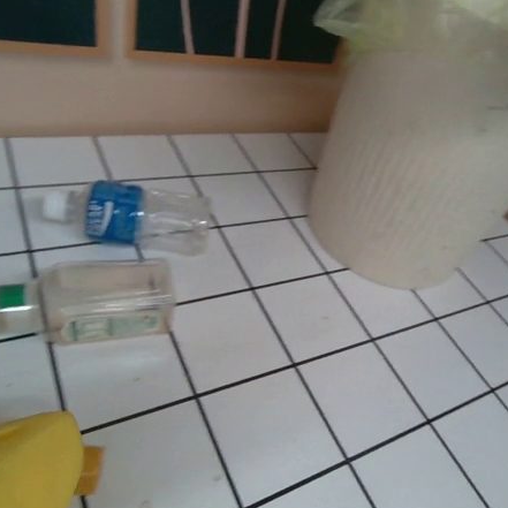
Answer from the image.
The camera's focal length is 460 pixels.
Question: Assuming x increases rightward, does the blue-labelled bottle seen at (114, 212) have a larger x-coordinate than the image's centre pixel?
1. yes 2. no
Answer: 2

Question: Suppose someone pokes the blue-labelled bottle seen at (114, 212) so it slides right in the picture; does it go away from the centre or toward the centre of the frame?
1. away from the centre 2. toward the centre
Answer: 2

